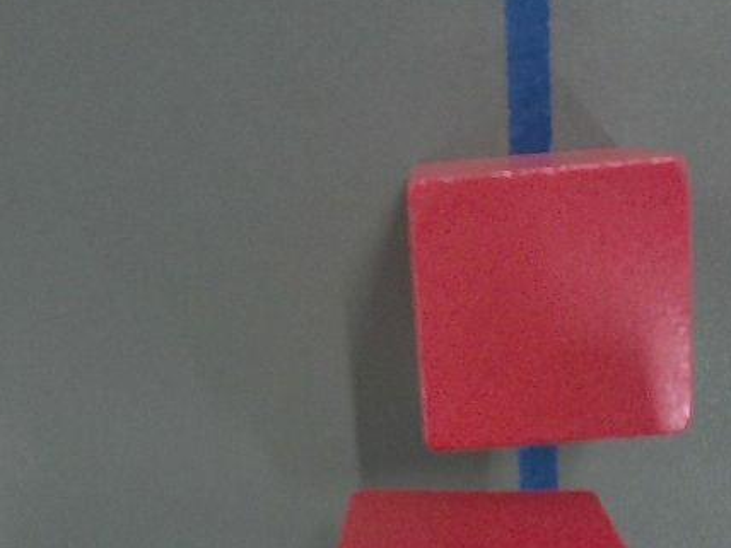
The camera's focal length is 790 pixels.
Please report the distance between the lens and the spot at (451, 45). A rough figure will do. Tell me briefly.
The spot at (451, 45) has a depth from the camera of 18 cm.
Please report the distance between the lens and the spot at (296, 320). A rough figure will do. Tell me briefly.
The spot at (296, 320) has a depth from the camera of 19 cm.
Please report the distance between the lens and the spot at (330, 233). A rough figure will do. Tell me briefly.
The spot at (330, 233) has a depth from the camera of 19 cm.
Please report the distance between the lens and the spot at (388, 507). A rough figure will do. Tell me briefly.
The spot at (388, 507) has a depth from the camera of 15 cm.
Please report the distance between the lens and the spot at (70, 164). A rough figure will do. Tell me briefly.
The spot at (70, 164) has a depth from the camera of 19 cm.
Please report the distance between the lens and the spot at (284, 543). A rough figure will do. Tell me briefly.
The spot at (284, 543) has a depth from the camera of 21 cm.
